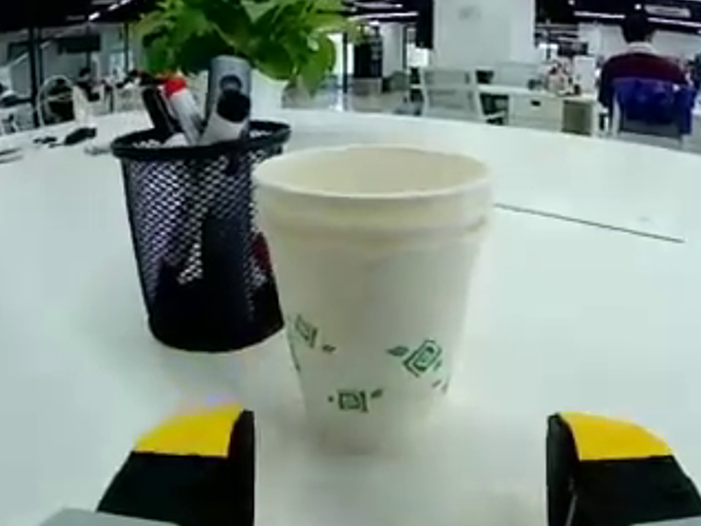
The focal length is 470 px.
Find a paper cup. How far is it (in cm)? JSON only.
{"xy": [372, 230], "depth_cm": 11.2}
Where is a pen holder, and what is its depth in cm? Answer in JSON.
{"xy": [200, 248], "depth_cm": 18.4}
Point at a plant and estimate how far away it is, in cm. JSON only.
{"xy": [200, 9], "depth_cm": 61.2}
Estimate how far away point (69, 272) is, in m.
0.275
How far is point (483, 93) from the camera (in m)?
3.256
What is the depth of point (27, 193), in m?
0.477
